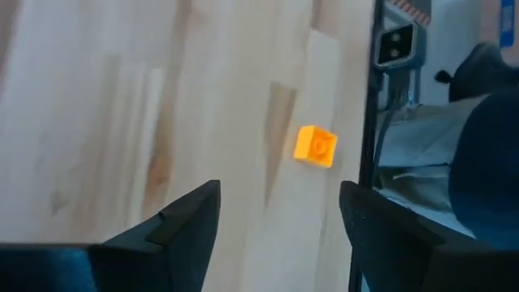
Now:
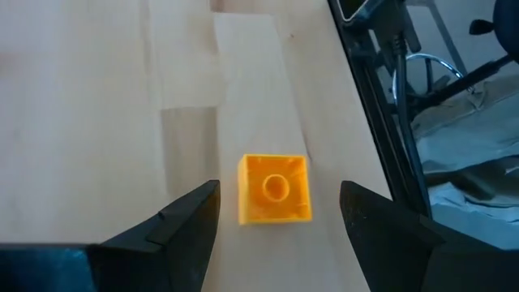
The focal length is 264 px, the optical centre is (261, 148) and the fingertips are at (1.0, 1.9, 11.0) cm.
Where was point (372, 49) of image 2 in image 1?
[381, 85]
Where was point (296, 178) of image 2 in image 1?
[329, 144]
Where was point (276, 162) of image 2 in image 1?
[323, 134]
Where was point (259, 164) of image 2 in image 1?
[317, 132]
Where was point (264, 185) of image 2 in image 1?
[315, 143]
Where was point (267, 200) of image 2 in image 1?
[314, 150]
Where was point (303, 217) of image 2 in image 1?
[327, 164]
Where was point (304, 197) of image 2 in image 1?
[330, 155]
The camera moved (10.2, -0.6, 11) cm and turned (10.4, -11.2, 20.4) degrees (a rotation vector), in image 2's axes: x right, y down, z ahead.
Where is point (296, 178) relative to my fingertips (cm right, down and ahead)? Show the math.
Same point in image 1: (329, 144)
Lens distortion: small
Corrected for the turn = (329, 144) rotated by (-10.4, 11.2, -20.4) degrees = (390, 158)
Parallax in x = 390 - 296 = 94 px
Pixels from centre = 390 - 261 = 129 px
Depth = (focal length * move right - pixels from centre * move ahead) / parallax = (264 * 10.2 - 129 * 11) / 94 = (2692.8 - 1419) / 94 = 1273.8 / 94 = 13.6 cm
Right of the camera = (x - centre x) * depth / focal length = (296 - 261) * 13.6 / 264 = 1.8 cm
Down from the camera = (y - centre y) * depth / focal length = (178 - 148) * 13.6 / 264 = 1.5 cm
From the fingertips = (right, down, depth) - fingertips = (1.8, 1.5, 13.6) - (1.0, 1.9, 11.0) = (0.8, -0.4, 2.6) cm
Is that point where the fingertips would close? no
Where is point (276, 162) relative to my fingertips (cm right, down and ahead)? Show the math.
Same point in image 1: (323, 134)
Lens distortion: small
Corrected for the turn = (323, 134) rotated by (-10.4, 11.2, -20.4) degrees = (379, 150)
Parallax in x = 379 - 276 = 103 px
Pixels from centre = 379 - 261 = 118 px
Depth = (focal length * move right - pixels from centre * move ahead) / parallax = (264 * 10.2 - 118 * 11) / 103 = (2692.8 - 1298) / 103 = 1394.8 / 103 = 13.5 cm
Right of the camera = (x - centre x) * depth / focal length = (276 - 261) * 13.5 / 264 = 0.8 cm
Down from the camera = (y - centre y) * depth / focal length = (162 - 148) * 13.5 / 264 = 0.7 cm
From the fingertips = (right, down, depth) - fingertips = (0.8, 0.7, 13.5) - (1.0, 1.9, 11.0) = (-0.2, -1.2, 2.5) cm
Is that point where the fingertips would close? no
